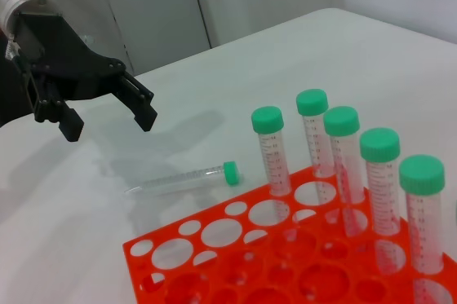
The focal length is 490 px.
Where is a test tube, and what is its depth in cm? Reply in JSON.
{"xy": [341, 120], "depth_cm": 30.2}
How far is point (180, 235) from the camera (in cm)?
34.0
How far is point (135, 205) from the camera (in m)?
0.484
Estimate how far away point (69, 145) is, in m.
0.633
